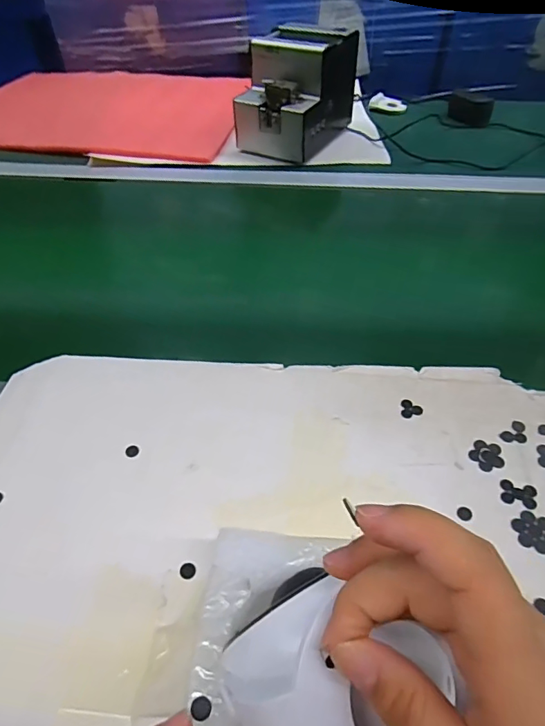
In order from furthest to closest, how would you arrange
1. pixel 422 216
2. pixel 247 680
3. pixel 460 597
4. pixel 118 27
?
pixel 422 216
pixel 118 27
pixel 247 680
pixel 460 597

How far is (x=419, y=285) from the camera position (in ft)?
4.056

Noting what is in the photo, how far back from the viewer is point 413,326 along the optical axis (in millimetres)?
1284

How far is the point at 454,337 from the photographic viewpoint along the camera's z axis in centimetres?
127.8

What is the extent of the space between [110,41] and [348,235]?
686 mm

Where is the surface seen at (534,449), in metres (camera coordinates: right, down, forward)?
(0.209, 0.069, 0.371)

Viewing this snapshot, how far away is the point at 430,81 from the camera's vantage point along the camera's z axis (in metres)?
1.004

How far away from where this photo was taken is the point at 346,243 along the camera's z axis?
4.049ft

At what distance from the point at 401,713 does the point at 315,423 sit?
0.257 meters

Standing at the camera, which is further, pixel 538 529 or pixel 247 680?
pixel 538 529

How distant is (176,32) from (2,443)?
97.4cm

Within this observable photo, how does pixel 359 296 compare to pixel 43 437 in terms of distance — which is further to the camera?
pixel 359 296

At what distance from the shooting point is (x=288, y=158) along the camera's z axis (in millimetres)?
725

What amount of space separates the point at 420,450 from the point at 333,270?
0.960 meters

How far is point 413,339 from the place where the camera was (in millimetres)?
1298

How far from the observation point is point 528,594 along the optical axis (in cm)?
30.0

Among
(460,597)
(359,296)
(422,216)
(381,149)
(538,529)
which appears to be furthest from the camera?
(359,296)

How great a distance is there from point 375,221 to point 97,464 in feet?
3.332

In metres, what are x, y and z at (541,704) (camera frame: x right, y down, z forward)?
(0.071, 0.091, 0.123)

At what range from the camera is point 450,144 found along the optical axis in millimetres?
739

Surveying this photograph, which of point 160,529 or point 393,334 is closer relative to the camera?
point 160,529

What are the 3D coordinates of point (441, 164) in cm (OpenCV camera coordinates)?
(26.3, -30.9, 72.4)

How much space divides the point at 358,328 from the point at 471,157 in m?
0.643
